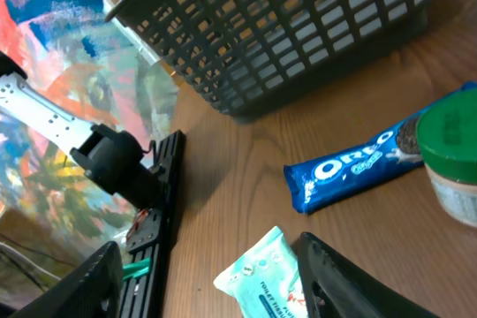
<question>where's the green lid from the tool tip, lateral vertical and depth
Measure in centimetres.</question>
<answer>16.7 cm right; 1.4 cm up; 11.1 cm forward</answer>
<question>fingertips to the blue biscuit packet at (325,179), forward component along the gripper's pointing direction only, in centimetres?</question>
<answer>~19.0 cm</answer>
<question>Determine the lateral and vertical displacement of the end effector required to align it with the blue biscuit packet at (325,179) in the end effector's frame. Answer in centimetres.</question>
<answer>12.6 cm right; 7.3 cm down</answer>
